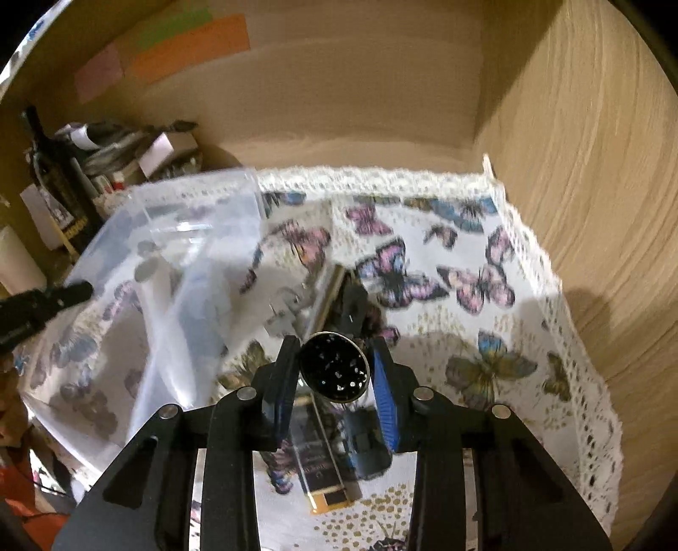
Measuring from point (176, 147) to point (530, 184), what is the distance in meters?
0.45

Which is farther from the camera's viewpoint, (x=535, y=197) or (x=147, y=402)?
(x=535, y=197)

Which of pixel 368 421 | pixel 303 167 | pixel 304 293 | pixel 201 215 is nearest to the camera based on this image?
pixel 368 421

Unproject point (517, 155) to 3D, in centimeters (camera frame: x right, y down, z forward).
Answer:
(19.9, -13.6, 20.6)

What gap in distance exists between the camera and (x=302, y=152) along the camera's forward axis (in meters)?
0.37

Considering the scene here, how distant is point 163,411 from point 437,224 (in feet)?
0.93

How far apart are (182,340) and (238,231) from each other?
0.17m

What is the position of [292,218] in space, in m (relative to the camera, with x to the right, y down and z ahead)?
(-0.045, -0.070, 0.284)

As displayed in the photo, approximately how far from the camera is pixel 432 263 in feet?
0.76

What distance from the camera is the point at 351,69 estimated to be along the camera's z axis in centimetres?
26.2

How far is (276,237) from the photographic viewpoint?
0.27 metres

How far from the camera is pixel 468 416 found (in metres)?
0.07

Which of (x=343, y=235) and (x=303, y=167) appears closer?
(x=343, y=235)

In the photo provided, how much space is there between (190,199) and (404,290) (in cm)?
29.6

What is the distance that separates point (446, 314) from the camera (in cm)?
19.7

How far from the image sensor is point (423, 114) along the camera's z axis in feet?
0.98

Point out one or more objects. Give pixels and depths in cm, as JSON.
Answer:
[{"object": "dark lighter-like block", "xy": [322, 458], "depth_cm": 12.9}, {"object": "bin", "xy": [186, 237], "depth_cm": 27.9}]

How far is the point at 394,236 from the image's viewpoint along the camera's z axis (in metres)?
0.26
